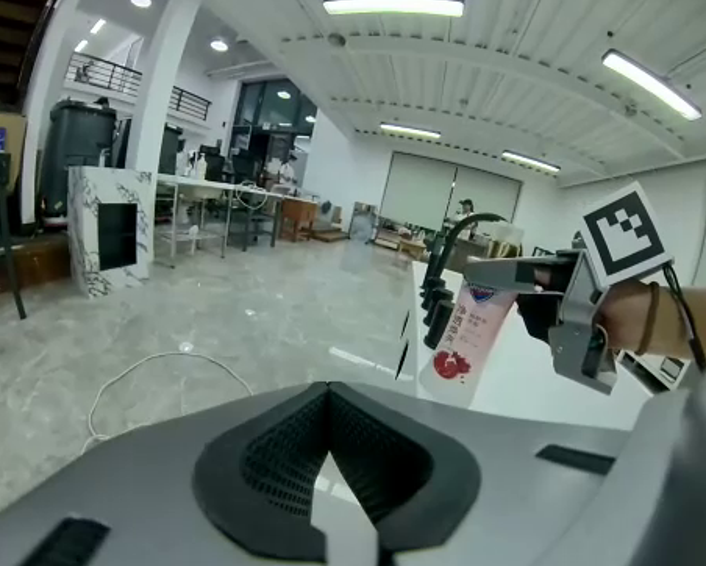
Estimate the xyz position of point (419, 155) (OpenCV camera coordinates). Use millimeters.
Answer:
(1468, -2713, 4645)

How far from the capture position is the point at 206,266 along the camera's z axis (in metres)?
1.937

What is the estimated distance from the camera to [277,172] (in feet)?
14.982

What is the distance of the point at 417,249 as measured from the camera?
4286 mm

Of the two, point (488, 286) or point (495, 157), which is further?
point (495, 157)

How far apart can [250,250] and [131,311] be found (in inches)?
72.75

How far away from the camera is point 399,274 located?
3.547 metres

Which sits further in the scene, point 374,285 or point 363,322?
point 374,285

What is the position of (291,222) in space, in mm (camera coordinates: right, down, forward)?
(-1088, -1071, 4013)

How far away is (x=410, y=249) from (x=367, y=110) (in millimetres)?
2853

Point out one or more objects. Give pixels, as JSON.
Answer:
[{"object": "bottle", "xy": [459, 338]}]

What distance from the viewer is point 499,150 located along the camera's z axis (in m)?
4.085

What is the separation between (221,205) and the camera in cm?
288.5

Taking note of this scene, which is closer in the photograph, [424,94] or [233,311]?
[233,311]

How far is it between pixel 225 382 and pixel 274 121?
5.488 metres

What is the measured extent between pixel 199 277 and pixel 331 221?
12.682 feet

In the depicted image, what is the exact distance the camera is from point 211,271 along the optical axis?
6.192 ft

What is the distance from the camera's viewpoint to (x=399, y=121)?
4.139 m
